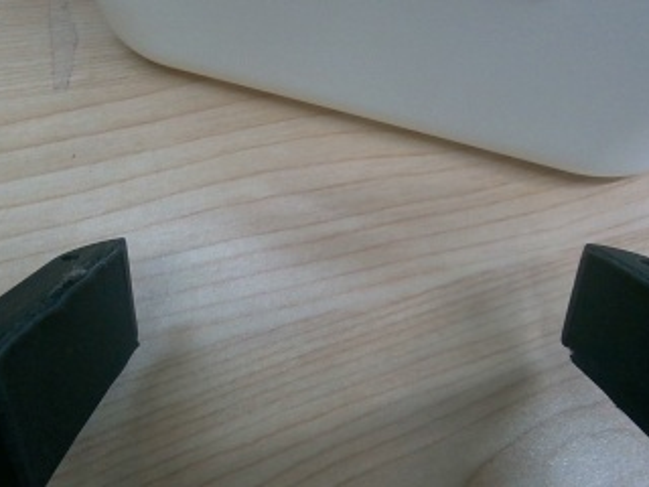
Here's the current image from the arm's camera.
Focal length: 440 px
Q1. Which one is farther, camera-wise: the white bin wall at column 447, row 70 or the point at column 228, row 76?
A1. The point at column 228, row 76 is further.

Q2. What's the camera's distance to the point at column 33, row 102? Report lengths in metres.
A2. About 0.134 metres from the camera.

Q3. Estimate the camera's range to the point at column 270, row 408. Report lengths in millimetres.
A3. 101 millimetres, roughly.

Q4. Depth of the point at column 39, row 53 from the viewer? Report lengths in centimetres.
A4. Looks like 14.2 centimetres.

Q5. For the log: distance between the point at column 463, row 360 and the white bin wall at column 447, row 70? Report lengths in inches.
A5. Best guess: 2.8 inches.

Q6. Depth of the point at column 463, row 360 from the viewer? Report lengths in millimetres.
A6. The depth is 109 millimetres.

